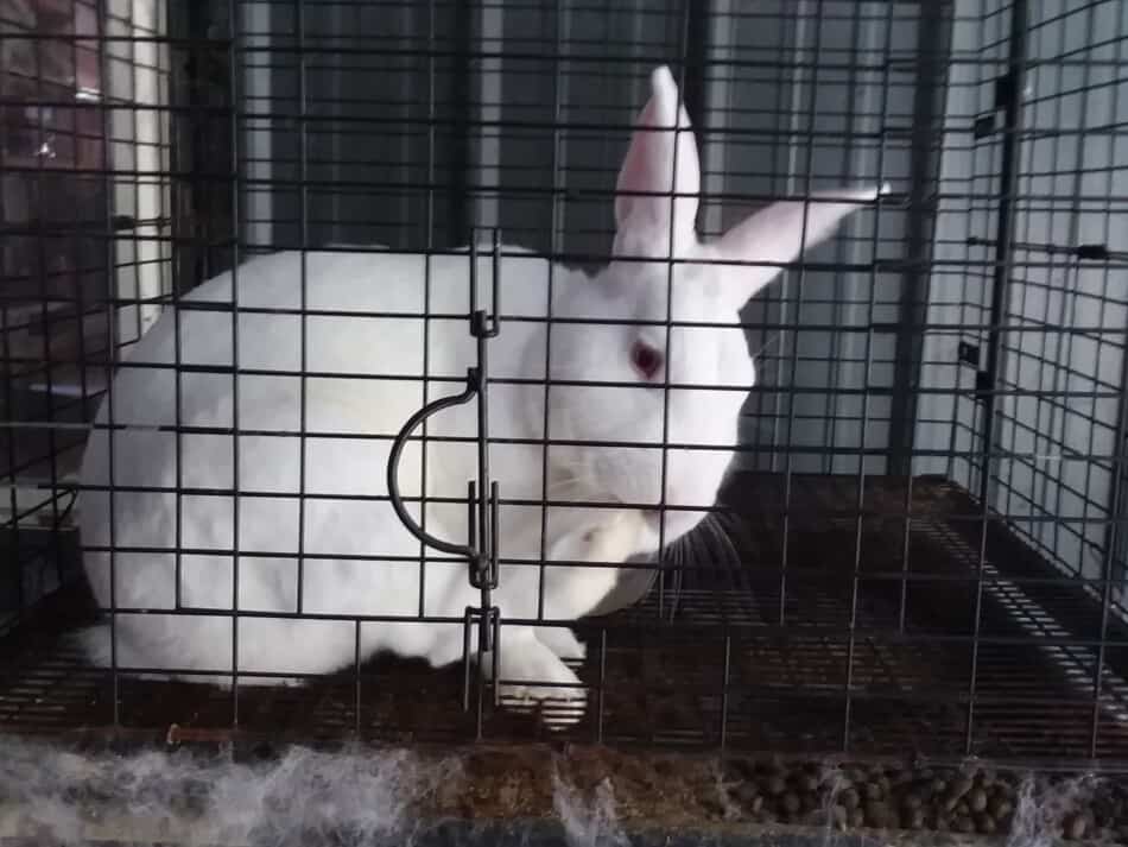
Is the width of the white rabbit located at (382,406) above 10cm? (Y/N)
Y.
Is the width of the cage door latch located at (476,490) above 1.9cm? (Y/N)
Y.
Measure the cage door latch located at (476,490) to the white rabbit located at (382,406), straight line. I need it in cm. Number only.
12.7
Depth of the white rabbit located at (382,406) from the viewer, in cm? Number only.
86.7
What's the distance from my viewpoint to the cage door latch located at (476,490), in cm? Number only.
75.7
